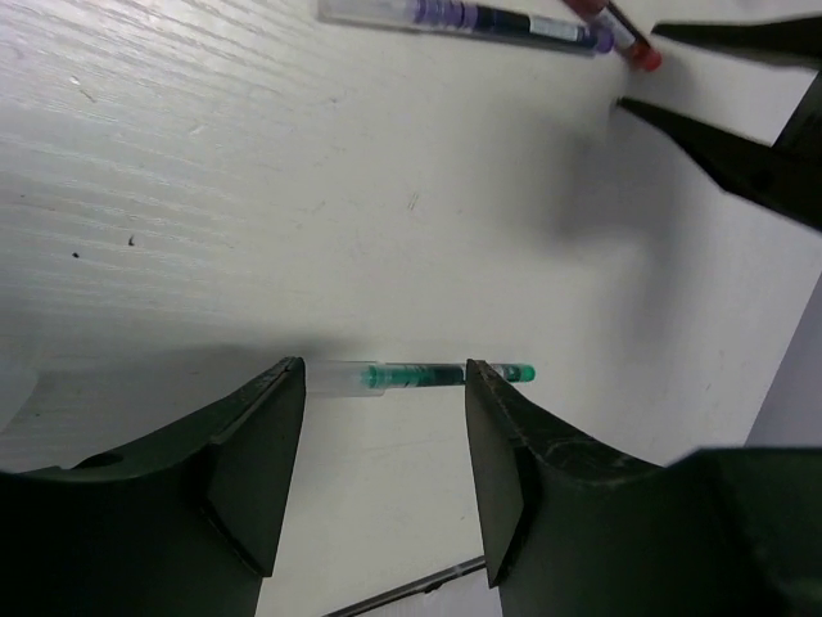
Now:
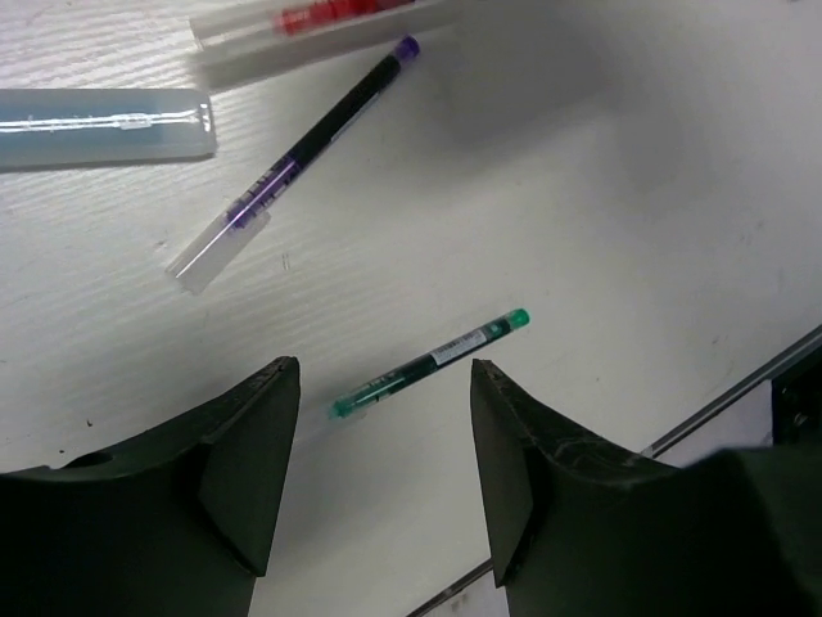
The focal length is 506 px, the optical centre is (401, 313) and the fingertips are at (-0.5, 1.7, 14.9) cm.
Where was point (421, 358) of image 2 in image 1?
[452, 366]
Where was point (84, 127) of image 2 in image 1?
out of view
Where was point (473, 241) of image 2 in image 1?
[535, 285]
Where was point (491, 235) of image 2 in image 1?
[546, 289]
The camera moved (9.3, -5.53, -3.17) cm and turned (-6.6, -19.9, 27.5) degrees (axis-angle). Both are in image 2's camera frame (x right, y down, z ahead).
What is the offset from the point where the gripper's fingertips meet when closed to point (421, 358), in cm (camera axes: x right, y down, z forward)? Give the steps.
Same point in image 1: (452, 366)
Lens distortion: small
With the camera's turn undone = (452, 366) rotated by (6.6, 19.9, -27.5) degrees = (644, 234)
Disparity in x = 644 - 421 = 223 px
Pixels from centre = 644 - 401 = 243 px
Depth = (focal length * move right - pixels from centre * move ahead) / disparity = (506 * 9.3 - 243 * (-3.17)) / 223 = (4705.8 - (-770.31)) / 223 = 5476.11 / 223 = 24.6 cm
Right of the camera = (x - centre x) * depth / focal length = (421 - 401) * 24.6 / 506 = 1.0 cm
Down from the camera = (y - centre y) * depth / focal length = (358 - 313) * 24.6 / 506 = 2.2 cm
Offset = (right, down, depth) - fingertips = (1.0, 2.2, 24.6) - (-0.5, 1.7, 14.9) = (1.5, 0.5, 9.7) cm
Between the fingers? no
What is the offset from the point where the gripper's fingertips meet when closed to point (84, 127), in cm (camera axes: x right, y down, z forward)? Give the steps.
Same point in image 1: out of view, so can't triangulate
Depth by eye: about 16.8 cm
Right of the camera: about -10.7 cm
Down from the camera: about -6.2 cm
Offset = (right, down, depth) - fingertips = (-10.7, -6.2, 16.8) - (-0.5, 1.7, 14.9) = (-10.2, -7.9, 1.9) cm
Between the fingers? no
